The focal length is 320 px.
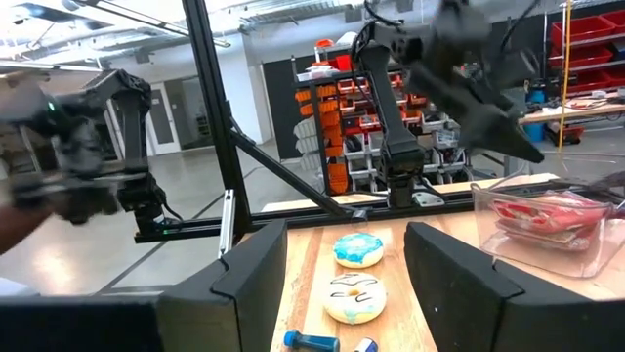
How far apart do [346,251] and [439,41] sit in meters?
0.34

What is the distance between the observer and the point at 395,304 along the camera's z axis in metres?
0.42

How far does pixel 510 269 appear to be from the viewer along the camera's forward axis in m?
0.07

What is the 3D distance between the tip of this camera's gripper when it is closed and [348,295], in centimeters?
32.7

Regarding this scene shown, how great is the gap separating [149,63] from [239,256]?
17.895ft

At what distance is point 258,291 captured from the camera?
7.0cm

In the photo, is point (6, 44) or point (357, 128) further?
point (6, 44)

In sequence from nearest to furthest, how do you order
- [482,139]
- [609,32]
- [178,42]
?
[482,139], [609,32], [178,42]

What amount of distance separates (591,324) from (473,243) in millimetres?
547

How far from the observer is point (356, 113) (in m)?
2.29

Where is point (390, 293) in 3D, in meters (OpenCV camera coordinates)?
(0.107, 0.164, 0.438)

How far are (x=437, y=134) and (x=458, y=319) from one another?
2.25 meters

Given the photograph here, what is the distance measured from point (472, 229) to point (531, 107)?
226.8 centimetres

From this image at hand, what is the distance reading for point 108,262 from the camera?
8.330ft

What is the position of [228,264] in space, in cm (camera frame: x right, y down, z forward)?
(-1.9, 2.0, 7.0)

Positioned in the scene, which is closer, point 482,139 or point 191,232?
point 482,139

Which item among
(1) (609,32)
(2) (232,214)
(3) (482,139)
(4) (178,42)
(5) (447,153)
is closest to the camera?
(3) (482,139)

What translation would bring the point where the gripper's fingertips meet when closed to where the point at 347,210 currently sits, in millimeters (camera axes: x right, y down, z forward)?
(63, 56, 590)

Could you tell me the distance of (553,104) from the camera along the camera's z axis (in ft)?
7.75

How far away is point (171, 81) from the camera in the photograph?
4.73m

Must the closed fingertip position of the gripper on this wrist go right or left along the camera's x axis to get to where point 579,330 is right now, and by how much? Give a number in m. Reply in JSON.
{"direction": "right", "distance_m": 0.026}

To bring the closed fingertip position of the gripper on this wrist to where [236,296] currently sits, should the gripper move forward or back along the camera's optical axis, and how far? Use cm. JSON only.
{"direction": "back", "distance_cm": 5.1}

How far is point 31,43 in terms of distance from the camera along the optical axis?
155.96 inches

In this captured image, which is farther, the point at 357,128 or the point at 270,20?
the point at 270,20

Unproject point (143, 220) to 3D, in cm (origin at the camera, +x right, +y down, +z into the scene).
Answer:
(-41.4, 10.4, 75.0)

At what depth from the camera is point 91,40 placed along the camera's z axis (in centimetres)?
429.6

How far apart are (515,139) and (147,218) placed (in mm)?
761
